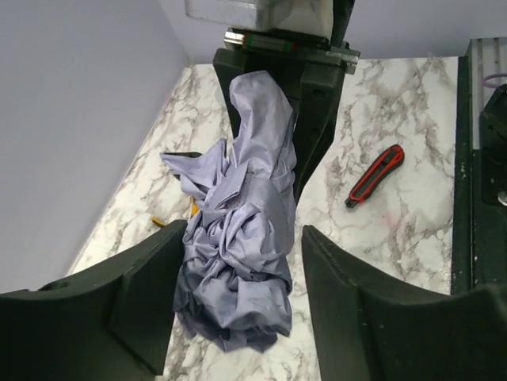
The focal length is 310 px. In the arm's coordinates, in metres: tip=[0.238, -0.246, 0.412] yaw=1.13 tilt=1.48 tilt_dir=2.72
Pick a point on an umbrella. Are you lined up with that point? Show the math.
Umbrella: pixel (238, 247)
Going straight down, the gripper lands at: (242, 233)
Offset right in the picture ≈ 0.005 m
Offset up in the picture ≈ -0.015 m
Picture right, in the arm's axes = (cos(yaw), sin(yaw)) = (cos(1.13), sin(1.13)) = (0.427, 0.904)
Picture up, in the arm's axes = (-sin(yaw), cos(yaw)) = (-0.904, 0.427)
Move = offset right · picture right + offset up · picture up = 0.005 · (0.427, 0.904) + (-0.015) · (-0.904, 0.427) = (0.016, -0.002) m
Target = tip + move = (0.238, -0.246) + (0.016, -0.002) = (0.254, -0.248) m
Length of the move = √(0.016² + (-0.002)²) = 0.016 m
Lined up (within 0.02 m)? 0.016 < 0.02, so yes
